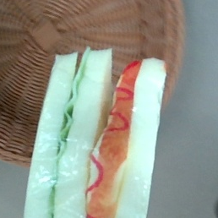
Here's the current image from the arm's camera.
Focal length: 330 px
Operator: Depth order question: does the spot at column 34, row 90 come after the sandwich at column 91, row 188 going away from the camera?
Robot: yes
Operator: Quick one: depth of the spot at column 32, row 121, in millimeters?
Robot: around 412 millimeters
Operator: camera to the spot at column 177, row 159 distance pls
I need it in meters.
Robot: around 0.43 meters
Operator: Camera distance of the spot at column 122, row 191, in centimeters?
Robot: around 12 centimeters
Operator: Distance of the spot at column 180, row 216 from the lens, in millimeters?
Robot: around 453 millimeters
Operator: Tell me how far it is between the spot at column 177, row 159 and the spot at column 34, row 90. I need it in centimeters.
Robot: around 20 centimeters
